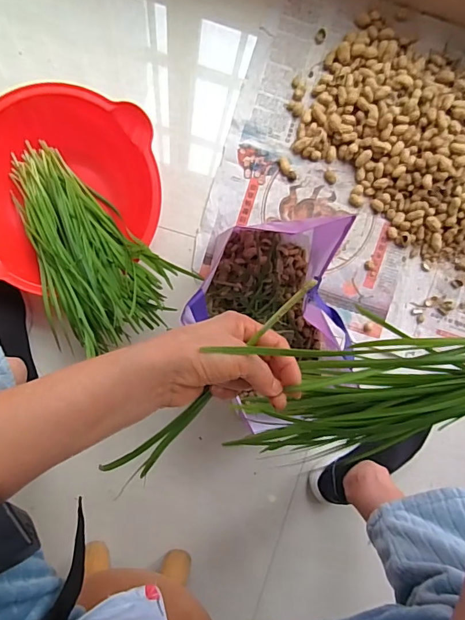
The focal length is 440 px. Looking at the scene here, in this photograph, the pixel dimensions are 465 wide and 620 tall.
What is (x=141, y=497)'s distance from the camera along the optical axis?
2.433ft

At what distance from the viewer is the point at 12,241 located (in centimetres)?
68.5

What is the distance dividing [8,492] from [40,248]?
18.63 inches

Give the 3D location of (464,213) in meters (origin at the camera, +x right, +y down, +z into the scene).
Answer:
(0.371, -0.149, 0.785)

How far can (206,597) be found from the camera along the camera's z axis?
2.445ft

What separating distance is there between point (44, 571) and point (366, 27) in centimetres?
90.8

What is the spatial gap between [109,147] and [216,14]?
11.50 inches

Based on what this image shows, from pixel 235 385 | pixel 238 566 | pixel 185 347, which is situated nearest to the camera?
pixel 185 347

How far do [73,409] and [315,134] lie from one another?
2.143 ft

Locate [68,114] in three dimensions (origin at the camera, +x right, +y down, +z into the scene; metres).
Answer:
(-0.253, -0.291, 0.686)

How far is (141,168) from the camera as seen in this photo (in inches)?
27.03

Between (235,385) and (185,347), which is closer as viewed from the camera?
(185,347)

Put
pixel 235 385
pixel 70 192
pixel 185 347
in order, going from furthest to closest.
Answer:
pixel 70 192 > pixel 235 385 > pixel 185 347

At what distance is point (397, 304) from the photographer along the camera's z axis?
80.3 cm

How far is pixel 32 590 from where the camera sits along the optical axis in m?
0.345

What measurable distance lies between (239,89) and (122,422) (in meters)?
0.658

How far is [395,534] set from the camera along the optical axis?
0.525 meters

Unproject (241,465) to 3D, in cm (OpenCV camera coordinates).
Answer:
(1.4, 28.0, 76.5)

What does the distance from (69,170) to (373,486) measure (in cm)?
68.3

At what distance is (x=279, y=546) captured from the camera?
77.5 cm

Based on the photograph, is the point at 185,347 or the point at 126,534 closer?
the point at 185,347

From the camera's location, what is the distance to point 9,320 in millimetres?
682
